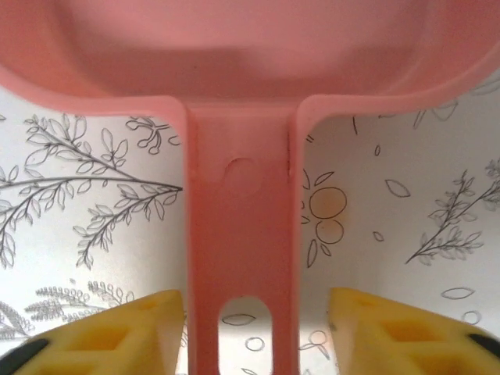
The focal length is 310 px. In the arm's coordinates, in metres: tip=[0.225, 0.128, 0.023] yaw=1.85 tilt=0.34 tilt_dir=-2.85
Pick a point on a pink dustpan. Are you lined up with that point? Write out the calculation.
Pink dustpan: pixel (244, 74)
Where the gripper would land: (256, 303)
Error right in the picture ≈ -0.003 m
Error up in the picture ≈ 0.070 m
Picture right, in the arm's axes = (cos(yaw), sin(yaw)) = (cos(1.85), sin(1.85)) = (-0.276, 0.961)
Picture up, in the arm's axes = (-sin(yaw), cos(yaw)) = (-0.961, -0.276)
Move = error right · picture right + error up · picture up = -0.003 · (-0.276, 0.961) + 0.070 · (-0.961, -0.276) = (-0.066, -0.022) m
Target = tip + move = (0.225, 0.128) + (-0.066, -0.022) = (0.159, 0.106) m
Length of the move = √((-0.066)² + (-0.022)²) = 0.070 m
Lined up (within 0.02 m)? 0.070 ≥ 0.02, so no
